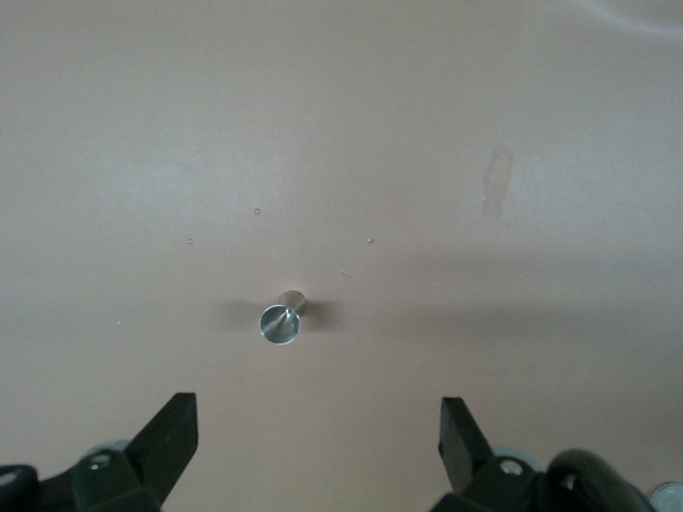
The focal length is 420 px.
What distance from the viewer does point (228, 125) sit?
0.57m

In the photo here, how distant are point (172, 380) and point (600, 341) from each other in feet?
2.10

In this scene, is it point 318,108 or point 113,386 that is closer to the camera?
point 318,108

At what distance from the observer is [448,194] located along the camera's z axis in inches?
23.08

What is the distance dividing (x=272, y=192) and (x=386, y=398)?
1.135ft

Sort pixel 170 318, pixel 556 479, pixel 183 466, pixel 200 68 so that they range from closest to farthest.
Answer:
pixel 556 479
pixel 183 466
pixel 200 68
pixel 170 318

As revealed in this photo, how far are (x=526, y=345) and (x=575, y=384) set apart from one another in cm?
9.9

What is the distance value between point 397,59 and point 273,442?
584 mm

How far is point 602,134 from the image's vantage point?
57.9 cm

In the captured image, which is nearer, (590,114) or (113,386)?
(590,114)

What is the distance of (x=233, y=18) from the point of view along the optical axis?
0.56 meters

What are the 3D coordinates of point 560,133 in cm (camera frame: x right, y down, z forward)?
(30.4, -17.9, 57.8)

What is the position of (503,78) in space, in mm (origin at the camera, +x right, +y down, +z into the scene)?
(220, -253, 569)

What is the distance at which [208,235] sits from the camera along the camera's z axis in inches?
23.23

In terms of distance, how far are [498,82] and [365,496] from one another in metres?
0.64

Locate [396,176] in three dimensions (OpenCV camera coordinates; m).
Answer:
(0.073, -0.118, 0.583)

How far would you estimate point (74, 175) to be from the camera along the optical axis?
1.902 ft

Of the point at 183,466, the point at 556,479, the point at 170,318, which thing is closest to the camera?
the point at 556,479

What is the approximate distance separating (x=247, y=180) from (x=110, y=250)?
0.22m

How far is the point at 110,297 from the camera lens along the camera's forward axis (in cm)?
59.9

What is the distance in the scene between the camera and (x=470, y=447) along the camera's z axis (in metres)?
0.23

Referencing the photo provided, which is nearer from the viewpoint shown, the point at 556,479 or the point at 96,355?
the point at 556,479

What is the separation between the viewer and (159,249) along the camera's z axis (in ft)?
1.94
